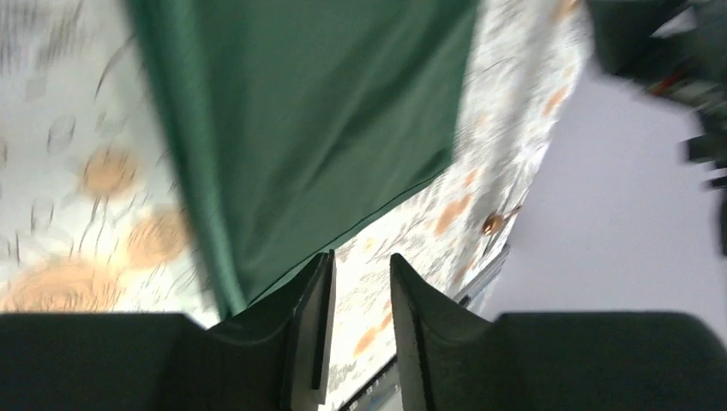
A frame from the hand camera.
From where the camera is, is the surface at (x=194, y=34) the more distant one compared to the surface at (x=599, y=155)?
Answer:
no
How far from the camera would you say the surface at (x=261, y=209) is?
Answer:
about 20.0 centimetres
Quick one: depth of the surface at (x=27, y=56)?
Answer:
about 10.3 centimetres
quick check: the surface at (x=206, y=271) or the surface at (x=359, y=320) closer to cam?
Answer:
the surface at (x=206, y=271)
